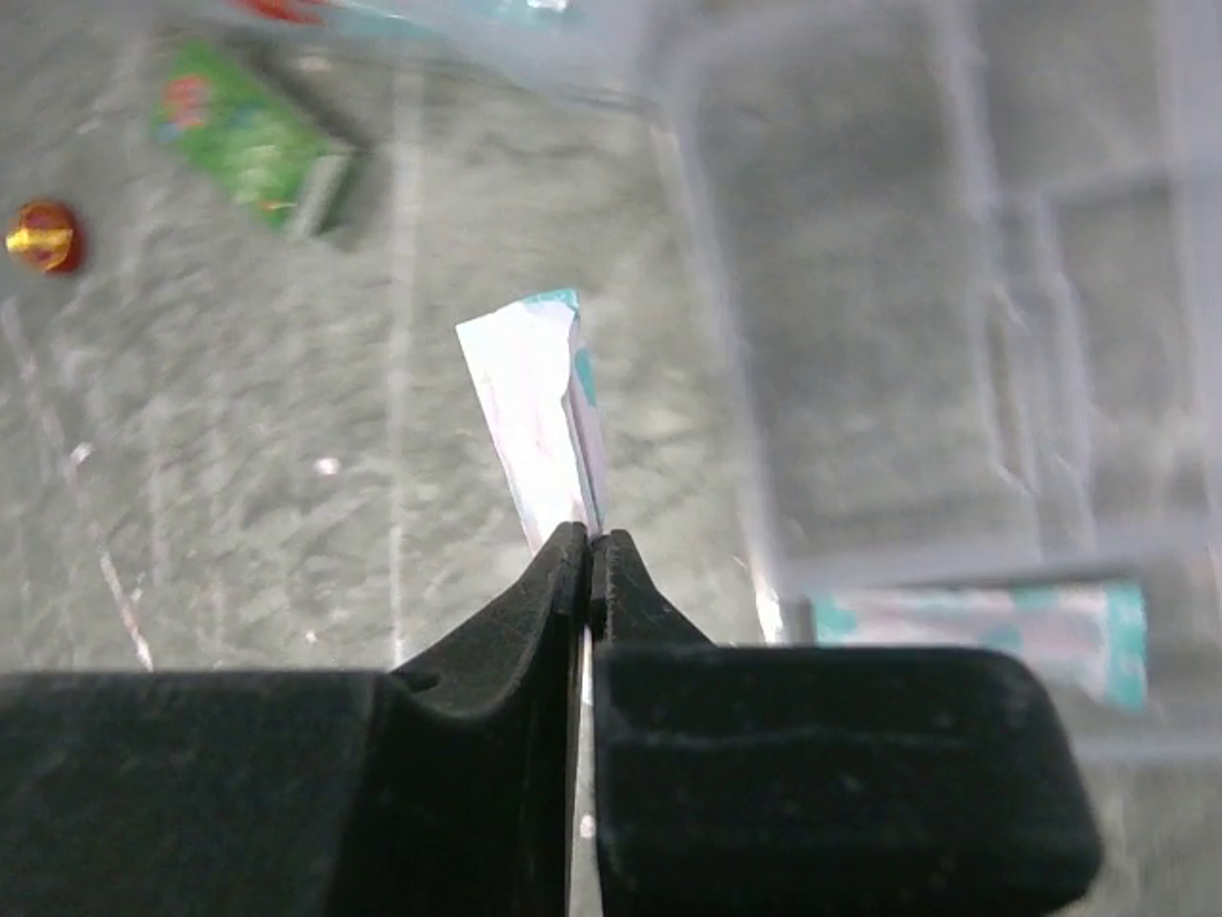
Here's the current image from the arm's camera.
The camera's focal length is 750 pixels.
Tip to tip, the green packet measures about 0.061 m.
The real width of the green packet is roughly 0.033 m.
Looking through the camera, the green packet is about 0.221 m away.
